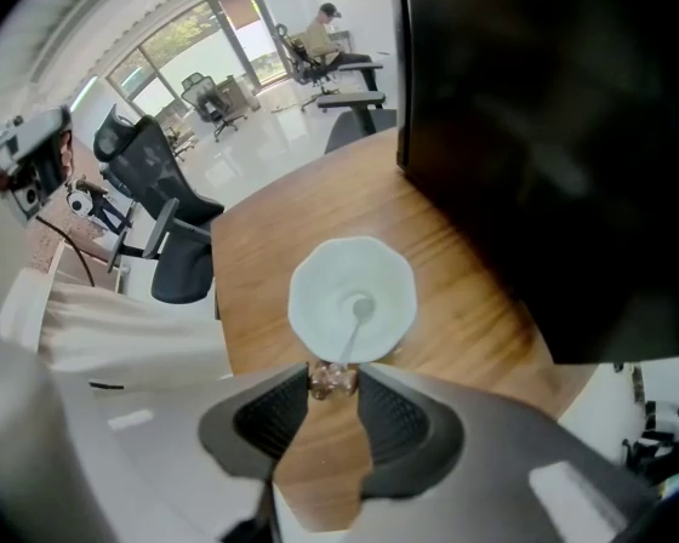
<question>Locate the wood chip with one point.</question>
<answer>Not in frame.</answer>
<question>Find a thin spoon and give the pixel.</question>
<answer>(353,327)</answer>
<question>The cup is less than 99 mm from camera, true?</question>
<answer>No.</answer>
